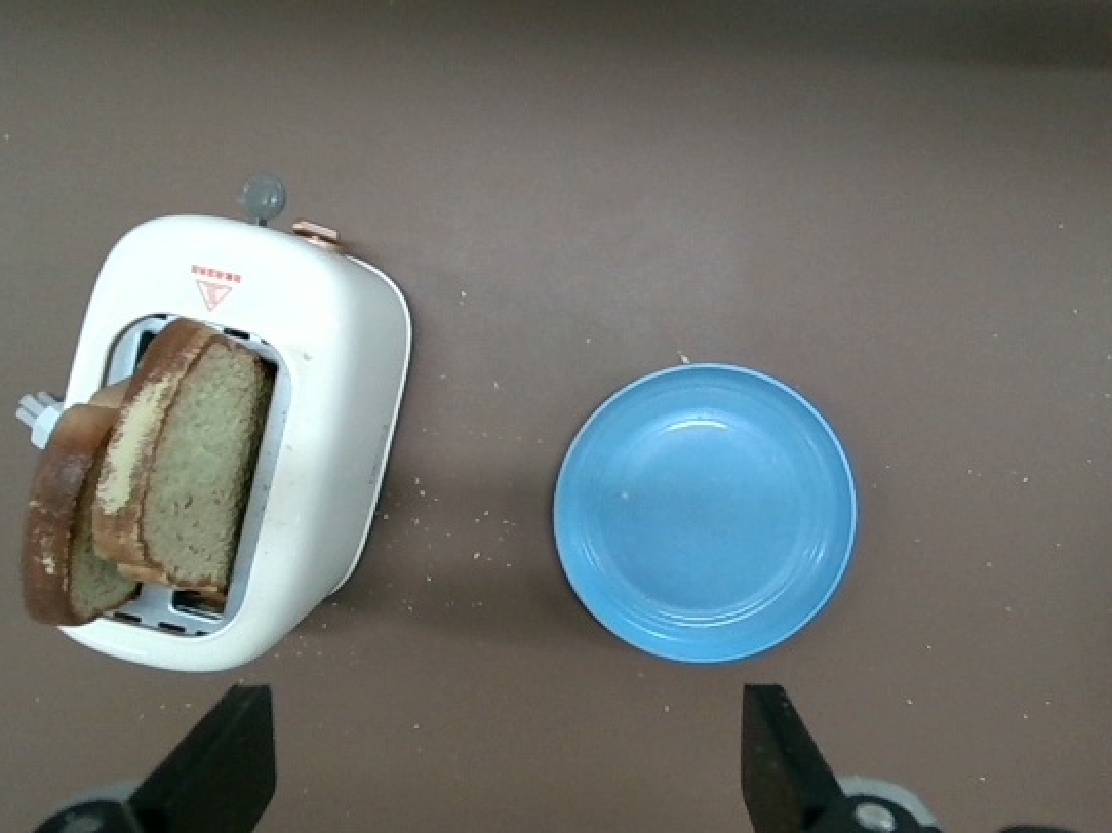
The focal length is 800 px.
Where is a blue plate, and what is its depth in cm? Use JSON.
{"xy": [706, 489], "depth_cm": 53.8}
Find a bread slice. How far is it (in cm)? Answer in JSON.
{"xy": [181, 452], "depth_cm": 31.6}
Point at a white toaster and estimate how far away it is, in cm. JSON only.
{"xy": [323, 314], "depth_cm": 37.7}
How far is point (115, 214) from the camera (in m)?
0.528
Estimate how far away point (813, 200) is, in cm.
53.5
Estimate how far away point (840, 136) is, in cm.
53.3
